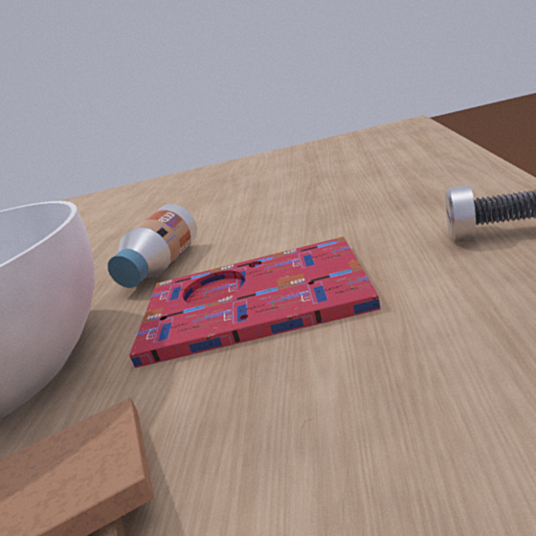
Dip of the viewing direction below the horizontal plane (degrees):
25 deg
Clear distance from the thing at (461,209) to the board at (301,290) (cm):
6.6 centimeters
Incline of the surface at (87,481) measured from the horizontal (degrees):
10 deg
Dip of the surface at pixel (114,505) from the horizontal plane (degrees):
80 deg
